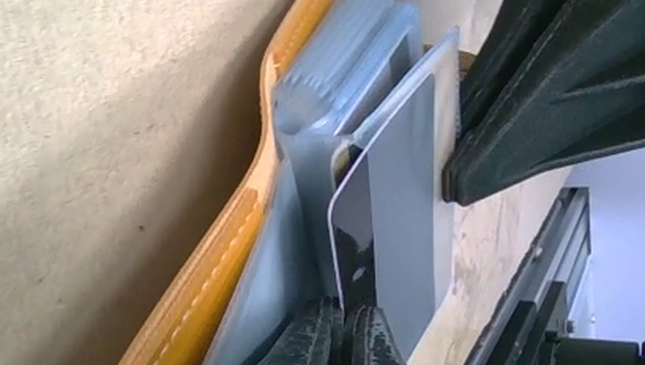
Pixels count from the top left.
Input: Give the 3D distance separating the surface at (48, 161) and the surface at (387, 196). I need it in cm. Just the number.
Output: 7.3
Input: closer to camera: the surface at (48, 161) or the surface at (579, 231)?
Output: surface at (48, 161)
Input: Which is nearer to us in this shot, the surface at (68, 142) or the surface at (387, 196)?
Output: surface at (68, 142)
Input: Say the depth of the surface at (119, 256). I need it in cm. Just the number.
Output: 12.9
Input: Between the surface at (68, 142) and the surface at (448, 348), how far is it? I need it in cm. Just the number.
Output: 22.2
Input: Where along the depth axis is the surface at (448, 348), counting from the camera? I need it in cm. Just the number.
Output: 30.0
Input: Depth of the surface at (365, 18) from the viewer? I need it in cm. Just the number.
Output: 16.8
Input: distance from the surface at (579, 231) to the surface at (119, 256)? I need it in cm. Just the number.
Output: 59.3
